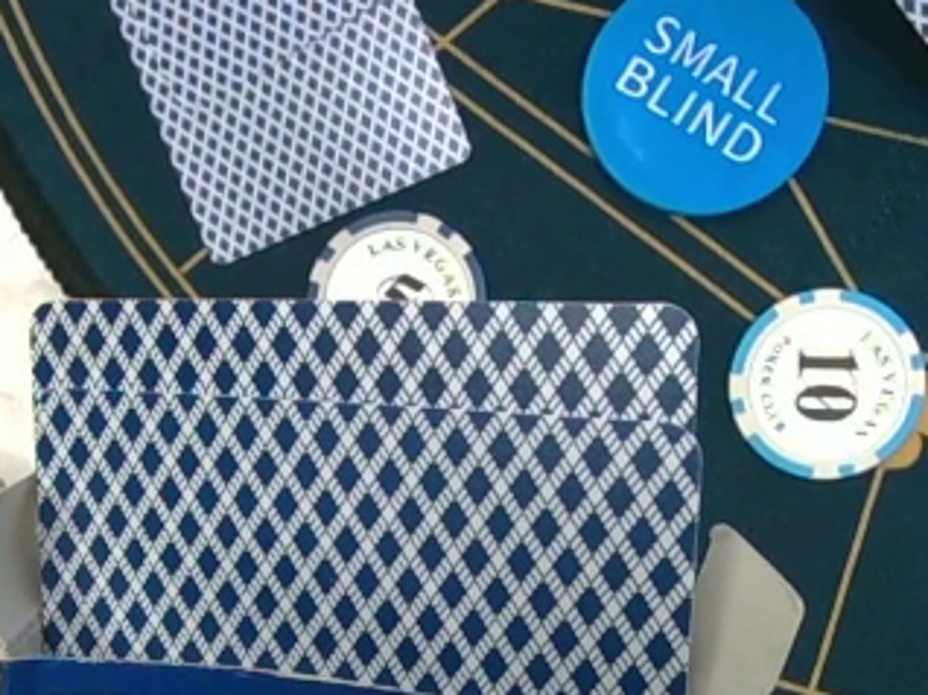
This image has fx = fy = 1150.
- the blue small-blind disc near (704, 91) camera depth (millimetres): 237
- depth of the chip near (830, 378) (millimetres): 241
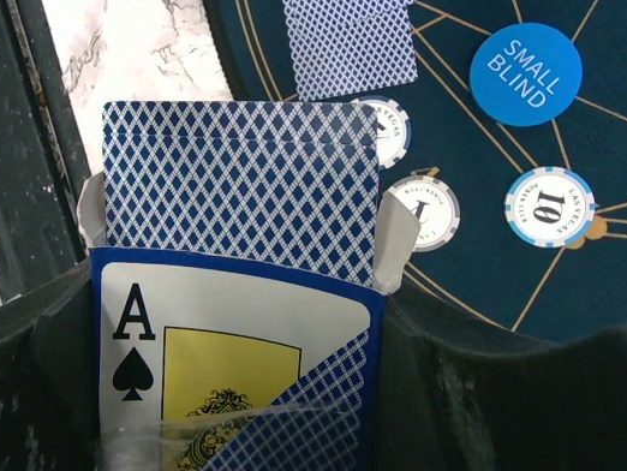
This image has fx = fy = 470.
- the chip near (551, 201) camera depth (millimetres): 230
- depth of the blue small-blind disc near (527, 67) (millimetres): 228
